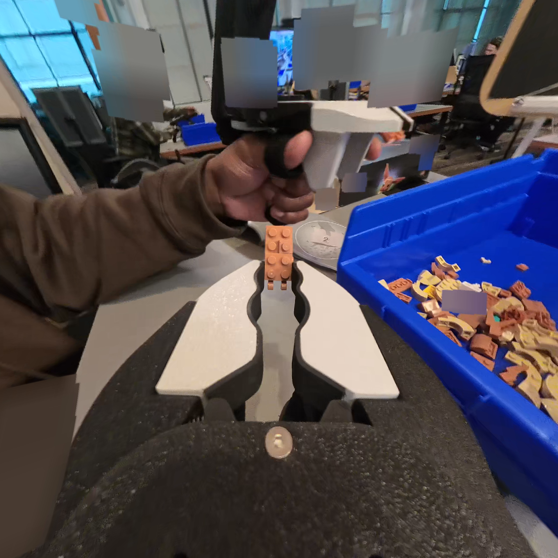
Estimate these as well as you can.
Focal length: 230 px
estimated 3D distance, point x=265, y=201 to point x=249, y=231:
20.4 cm
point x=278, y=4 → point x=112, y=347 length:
706.5 cm
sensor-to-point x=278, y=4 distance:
465.8 cm
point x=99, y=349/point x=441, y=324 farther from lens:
Point x=99, y=349
